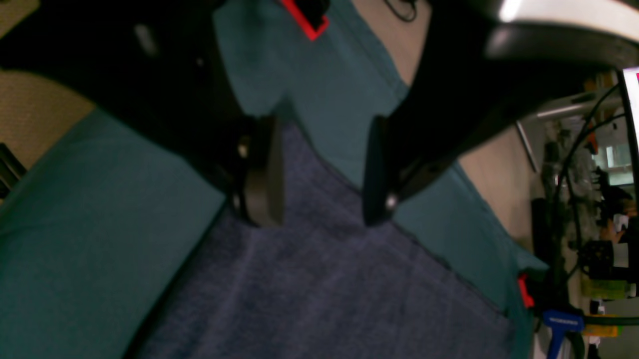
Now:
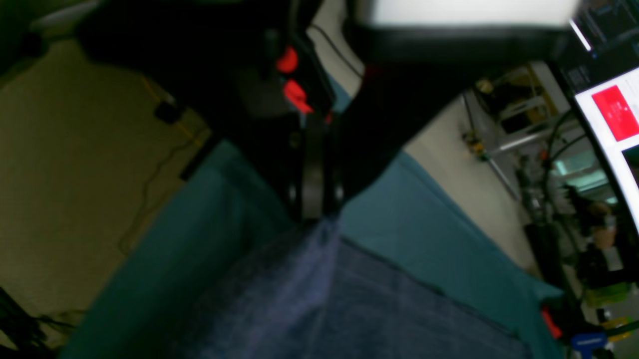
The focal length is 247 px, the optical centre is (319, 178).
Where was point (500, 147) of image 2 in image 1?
[537, 114]
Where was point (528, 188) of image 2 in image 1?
[554, 163]
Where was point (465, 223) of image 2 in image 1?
[458, 179]
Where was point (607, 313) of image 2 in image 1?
[601, 307]
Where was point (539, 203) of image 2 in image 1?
[558, 179]
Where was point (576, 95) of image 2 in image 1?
[624, 71]
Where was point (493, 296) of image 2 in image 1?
[463, 249]
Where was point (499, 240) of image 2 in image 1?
[495, 204]
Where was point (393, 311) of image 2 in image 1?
[342, 228]
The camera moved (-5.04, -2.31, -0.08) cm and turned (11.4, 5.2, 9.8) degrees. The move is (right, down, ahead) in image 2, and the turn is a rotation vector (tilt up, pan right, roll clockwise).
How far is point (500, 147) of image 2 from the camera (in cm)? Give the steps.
In image 1: (537, 114)
Lens distortion: too large to triangulate
Estimated depth ≈ 83.2 cm
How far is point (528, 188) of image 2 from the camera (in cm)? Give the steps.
In image 1: (554, 163)
Lens distortion: too large to triangulate
Estimated depth ≈ 81.8 cm
